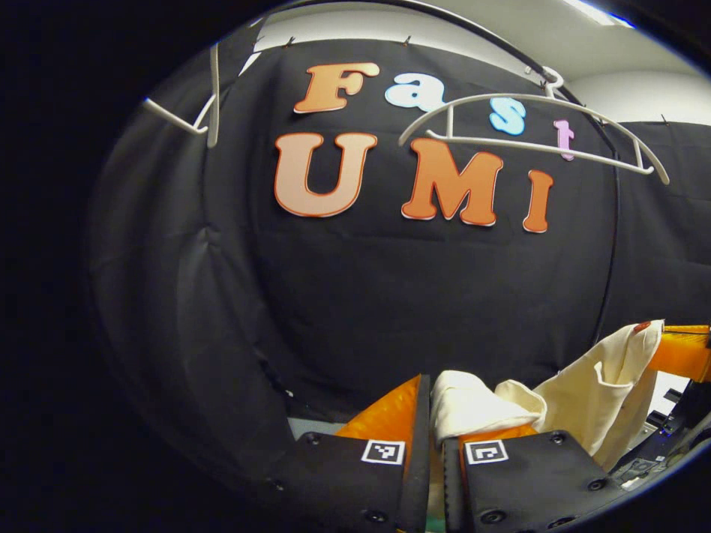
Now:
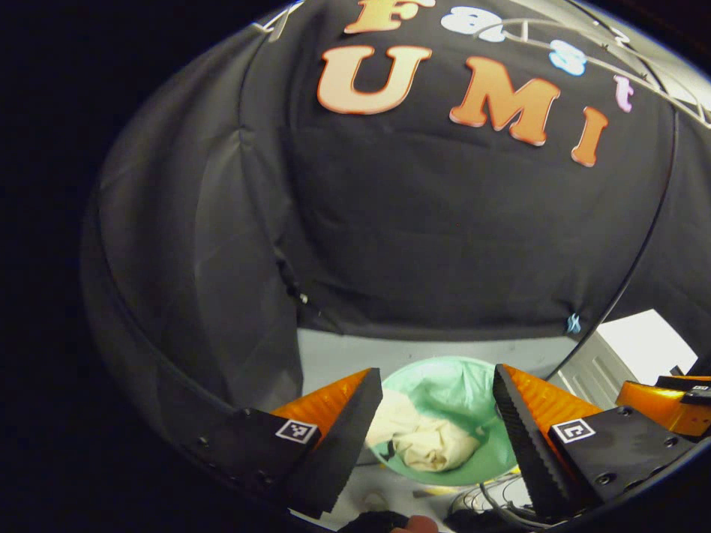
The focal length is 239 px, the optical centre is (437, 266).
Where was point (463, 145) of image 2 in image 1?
[418, 242]
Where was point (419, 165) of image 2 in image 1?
[379, 265]
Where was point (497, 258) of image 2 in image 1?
[470, 341]
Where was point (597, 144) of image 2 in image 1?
[546, 207]
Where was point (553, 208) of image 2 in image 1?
[515, 284]
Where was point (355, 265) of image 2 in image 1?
[334, 363]
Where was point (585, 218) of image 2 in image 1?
[548, 285]
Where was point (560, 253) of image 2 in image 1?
[531, 322]
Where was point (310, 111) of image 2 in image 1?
[271, 210]
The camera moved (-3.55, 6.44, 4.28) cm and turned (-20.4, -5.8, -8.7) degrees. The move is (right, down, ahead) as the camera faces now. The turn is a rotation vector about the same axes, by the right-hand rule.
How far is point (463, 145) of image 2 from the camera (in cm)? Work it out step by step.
Same point in image 1: (418, 242)
Lens distortion: too large to triangulate
Depth ~ 64.5 cm
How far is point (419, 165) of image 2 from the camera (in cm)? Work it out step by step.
Same point in image 1: (379, 265)
Lens distortion: too large to triangulate
Depth ~ 68.0 cm
